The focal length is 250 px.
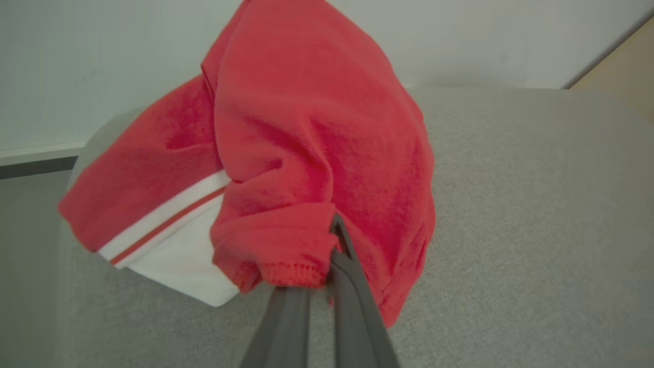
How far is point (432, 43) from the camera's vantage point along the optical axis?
48.5 centimetres

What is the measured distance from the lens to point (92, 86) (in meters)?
0.385

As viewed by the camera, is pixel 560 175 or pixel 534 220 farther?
pixel 560 175

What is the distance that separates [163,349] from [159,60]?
428mm

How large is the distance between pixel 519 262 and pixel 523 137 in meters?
0.127

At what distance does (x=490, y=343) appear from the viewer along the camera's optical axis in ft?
0.438

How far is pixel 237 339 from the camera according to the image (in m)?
0.128

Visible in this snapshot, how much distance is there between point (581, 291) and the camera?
155mm

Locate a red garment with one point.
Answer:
(307, 128)

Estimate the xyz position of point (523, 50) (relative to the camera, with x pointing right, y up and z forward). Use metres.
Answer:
(0.459, 0.350, 0.551)

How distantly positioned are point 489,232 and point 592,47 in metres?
0.835

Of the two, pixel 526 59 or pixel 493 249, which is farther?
pixel 526 59

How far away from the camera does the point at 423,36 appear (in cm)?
46.6

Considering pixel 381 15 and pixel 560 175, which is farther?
pixel 381 15

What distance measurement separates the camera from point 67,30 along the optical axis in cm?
30.9

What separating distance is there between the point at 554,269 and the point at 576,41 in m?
0.752

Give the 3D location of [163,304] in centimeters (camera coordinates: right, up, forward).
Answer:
(-8.8, -5.6, 13.6)

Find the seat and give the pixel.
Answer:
(511,230)

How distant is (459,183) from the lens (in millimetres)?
181
